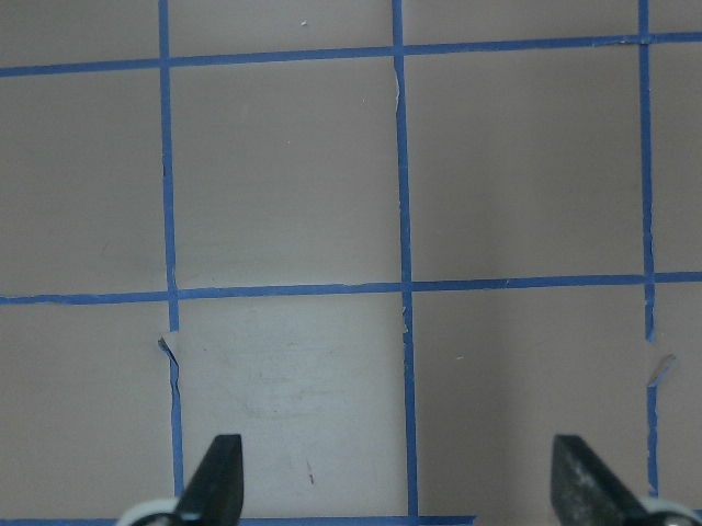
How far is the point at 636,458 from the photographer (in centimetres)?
51.1

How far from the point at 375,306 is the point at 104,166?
0.32 metres

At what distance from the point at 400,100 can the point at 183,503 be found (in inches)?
18.24

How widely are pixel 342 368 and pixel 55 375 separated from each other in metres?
0.30

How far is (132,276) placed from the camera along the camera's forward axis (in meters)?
0.53

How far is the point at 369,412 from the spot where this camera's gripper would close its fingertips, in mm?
372

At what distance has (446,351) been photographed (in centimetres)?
51.6

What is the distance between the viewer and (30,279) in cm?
53.0

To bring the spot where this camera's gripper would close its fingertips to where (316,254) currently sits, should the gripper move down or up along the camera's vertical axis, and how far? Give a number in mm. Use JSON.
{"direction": "up", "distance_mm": 66}

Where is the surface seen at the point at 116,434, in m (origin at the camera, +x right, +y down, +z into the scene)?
(-0.250, 0.181, 0.530)

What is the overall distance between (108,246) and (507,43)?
45.7 centimetres

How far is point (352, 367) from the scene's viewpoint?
52.0 centimetres

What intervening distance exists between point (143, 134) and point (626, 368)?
54.8cm

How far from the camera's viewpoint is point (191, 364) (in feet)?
1.73

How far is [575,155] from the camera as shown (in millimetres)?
507

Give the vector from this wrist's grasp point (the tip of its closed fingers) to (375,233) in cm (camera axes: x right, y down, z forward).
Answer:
(0.8, -8.7, 35.5)

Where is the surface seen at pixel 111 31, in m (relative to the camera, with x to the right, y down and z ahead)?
(-0.253, -0.239, 0.522)

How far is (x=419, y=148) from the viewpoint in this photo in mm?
512

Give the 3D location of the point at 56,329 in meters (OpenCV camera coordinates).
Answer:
(-0.314, 0.071, 0.530)

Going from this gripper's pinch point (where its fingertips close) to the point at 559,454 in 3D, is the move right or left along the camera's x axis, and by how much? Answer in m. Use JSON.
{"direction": "right", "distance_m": 0.044}

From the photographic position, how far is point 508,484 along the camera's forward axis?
51.6 cm

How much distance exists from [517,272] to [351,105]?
238 mm
